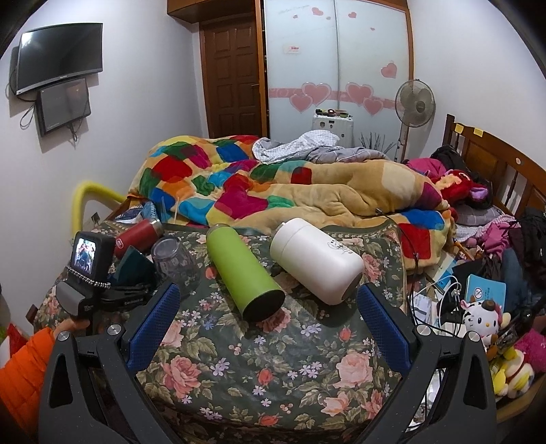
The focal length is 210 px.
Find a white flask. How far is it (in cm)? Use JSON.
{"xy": [330, 270], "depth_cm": 25.0}
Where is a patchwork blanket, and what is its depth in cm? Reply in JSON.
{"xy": [205, 181], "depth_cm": 82.7}
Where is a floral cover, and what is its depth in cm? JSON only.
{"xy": [306, 373], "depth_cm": 21.2}
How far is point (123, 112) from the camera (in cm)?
120.7
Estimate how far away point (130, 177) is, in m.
1.446
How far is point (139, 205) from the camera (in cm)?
77.9
